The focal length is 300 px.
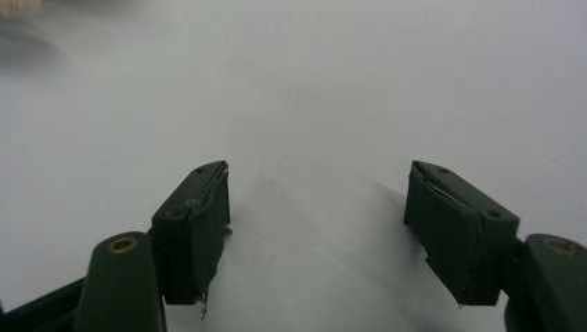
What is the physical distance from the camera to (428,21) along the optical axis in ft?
0.546

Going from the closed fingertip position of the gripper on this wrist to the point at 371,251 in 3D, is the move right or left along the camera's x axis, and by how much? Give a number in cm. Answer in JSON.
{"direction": "right", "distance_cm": 1.9}

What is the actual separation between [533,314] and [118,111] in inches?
6.12

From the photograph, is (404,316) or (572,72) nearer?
(404,316)

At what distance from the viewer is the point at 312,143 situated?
0.417ft

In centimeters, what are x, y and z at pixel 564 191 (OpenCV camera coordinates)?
(10.7, 1.0, 11.8)

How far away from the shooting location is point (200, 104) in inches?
5.37

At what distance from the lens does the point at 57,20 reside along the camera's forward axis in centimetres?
16.3

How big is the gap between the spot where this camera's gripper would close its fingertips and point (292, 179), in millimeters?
11

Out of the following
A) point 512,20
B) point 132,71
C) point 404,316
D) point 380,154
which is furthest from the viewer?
point 512,20

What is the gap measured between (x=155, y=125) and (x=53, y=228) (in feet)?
0.177

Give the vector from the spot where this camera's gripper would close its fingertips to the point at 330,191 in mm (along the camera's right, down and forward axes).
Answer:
(6, 4, 5)

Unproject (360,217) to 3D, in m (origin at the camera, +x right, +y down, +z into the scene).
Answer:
(0.025, 0.019, 0.112)

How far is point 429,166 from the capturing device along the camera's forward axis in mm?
90

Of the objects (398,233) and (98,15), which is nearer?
(398,233)

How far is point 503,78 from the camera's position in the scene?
145 mm

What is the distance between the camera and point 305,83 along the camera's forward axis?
14.2 centimetres

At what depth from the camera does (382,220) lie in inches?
4.40

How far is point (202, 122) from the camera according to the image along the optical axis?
132mm

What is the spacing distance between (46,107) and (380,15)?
17.4cm

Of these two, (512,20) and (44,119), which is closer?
(44,119)

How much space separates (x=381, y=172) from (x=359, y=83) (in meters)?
0.047

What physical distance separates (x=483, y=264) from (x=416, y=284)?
42 millimetres

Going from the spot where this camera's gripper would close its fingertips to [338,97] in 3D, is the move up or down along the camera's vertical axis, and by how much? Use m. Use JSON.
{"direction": "up", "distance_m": 0.038}

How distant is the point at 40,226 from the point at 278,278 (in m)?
0.089

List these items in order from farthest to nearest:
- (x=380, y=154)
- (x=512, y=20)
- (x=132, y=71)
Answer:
1. (x=512, y=20)
2. (x=132, y=71)
3. (x=380, y=154)

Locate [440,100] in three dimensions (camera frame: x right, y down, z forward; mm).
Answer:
(68, -30, 139)
